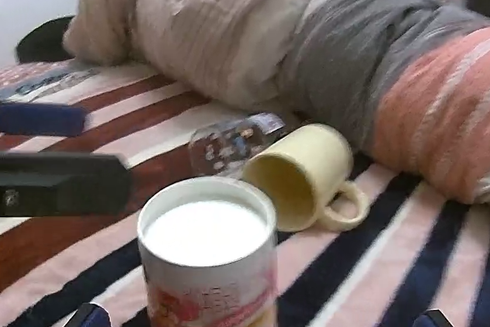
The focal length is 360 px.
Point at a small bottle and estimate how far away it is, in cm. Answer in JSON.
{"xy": [227, 152], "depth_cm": 42.9}
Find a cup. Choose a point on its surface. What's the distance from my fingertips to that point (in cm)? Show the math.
Where the fingertips would meet: at (260, 305), depth ≈ 12.9 cm
Cup: at (279, 174), depth ≈ 34.6 cm
Forward = object depth - fingertip depth = 34.6 - 12.9 = 21.7 cm
Right of the fingertips ≈ 2.0 cm
Down from the fingertips ≈ -6.8 cm
Total distance = √(forward² + right² + down²) = √(21.7² + 2.0² + (-6.8)²) = 22.8 cm
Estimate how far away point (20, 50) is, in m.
0.862
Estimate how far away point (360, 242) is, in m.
0.319
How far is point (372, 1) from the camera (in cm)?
36.5
